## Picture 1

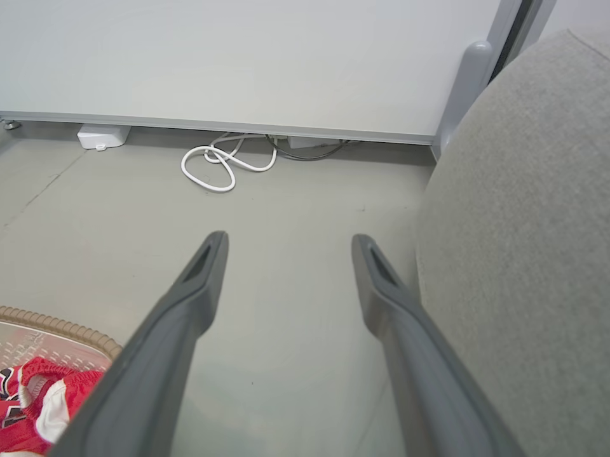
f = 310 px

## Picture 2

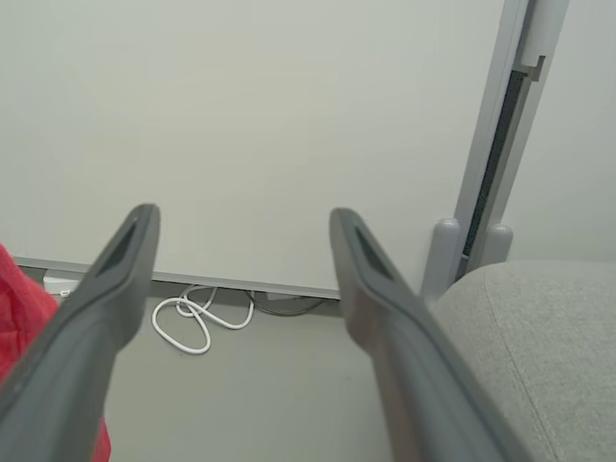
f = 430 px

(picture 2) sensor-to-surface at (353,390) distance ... 730mm
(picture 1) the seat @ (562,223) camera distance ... 146mm
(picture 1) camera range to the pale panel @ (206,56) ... 512mm
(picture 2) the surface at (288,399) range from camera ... 701mm
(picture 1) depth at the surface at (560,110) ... 170mm
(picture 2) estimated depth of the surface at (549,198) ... 711mm
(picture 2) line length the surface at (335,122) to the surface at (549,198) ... 355mm
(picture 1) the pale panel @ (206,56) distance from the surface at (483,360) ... 564mm
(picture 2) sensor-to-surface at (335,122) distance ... 654mm
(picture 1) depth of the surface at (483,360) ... 180mm
